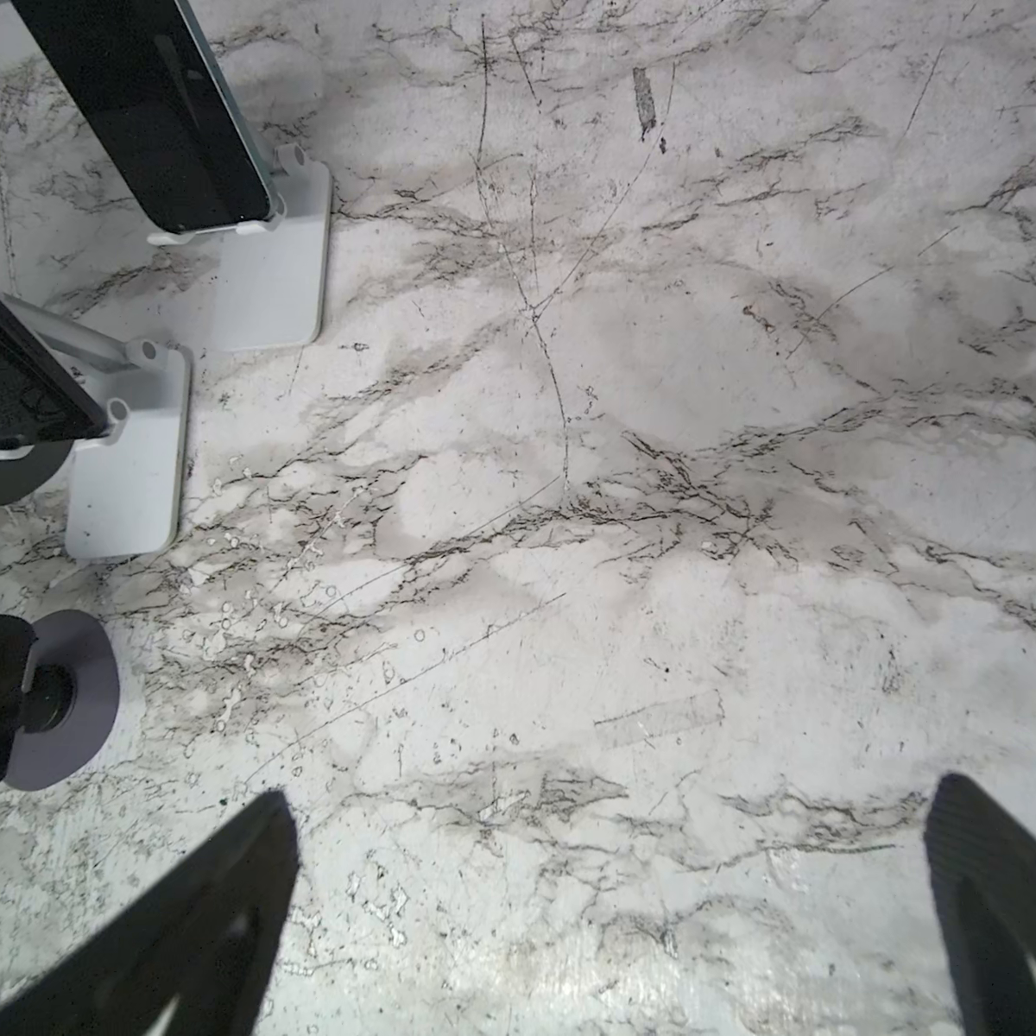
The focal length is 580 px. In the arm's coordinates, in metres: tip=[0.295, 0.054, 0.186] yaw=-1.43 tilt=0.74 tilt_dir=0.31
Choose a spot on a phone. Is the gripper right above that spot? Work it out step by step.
Phone: at (127, 52)
Spot straight below the gripper: (632, 721)
Offset right in the picture ~ -0.197 m
Offset up in the picture ~ 0.257 m
Picture right, in the arm's axes = (cos(yaw), sin(yaw)) = (cos(-1.43), sin(-1.43)) = (0.140, -0.990)
Picture up, in the arm's axes = (-sin(yaw), cos(yaw)) = (0.990, 0.140)
Move = offset right * picture right + offset up * picture up = -0.197 * (0.140, -0.990) + 0.257 * (0.990, 0.140) = (0.227, 0.231) m
Target = tip + move = (0.295, 0.054) + (0.227, 0.231) = (0.522, 0.285) m
Distance to move = sqrt(0.227**2 + 0.231**2) = 0.324 m
Lined up (within 0.02 m)? 0.324 >= 0.02, so no
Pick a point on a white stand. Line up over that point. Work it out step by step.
White stand: at (270, 282)
Spot straight below the gripper: (632, 721)
Offset right in the picture ~ -0.200 m
Offset up in the picture ~ 0.222 m
Picture right, in the arm's axes = (cos(yaw), sin(yaw)) = (cos(-1.43), sin(-1.43)) = (0.140, -0.990)
Picture up, in the arm's axes = (-sin(yaw), cos(yaw)) = (0.990, 0.140)
Move = offset right * picture right + offset up * picture up = -0.200 * (0.140, -0.990) + 0.222 * (0.990, 0.140) = (0.192, 0.229) m
Target = tip + move = (0.295, 0.054) + (0.192, 0.229) = (0.487, 0.283) m
Distance to move = sqrt(0.192**2 + 0.229**2) = 0.299 m
Lined up to begin with (within 0.02 m)? 0.299 >= 0.02, so no
